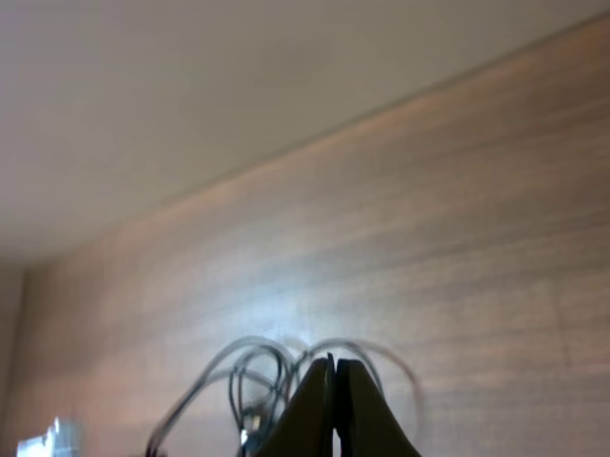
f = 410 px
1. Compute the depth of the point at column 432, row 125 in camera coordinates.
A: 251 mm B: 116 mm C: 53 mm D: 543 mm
D
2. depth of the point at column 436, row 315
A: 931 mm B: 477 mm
B
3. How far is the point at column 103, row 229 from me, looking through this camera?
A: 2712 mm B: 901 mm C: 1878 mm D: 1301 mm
B
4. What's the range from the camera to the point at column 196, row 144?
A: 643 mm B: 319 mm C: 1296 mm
A
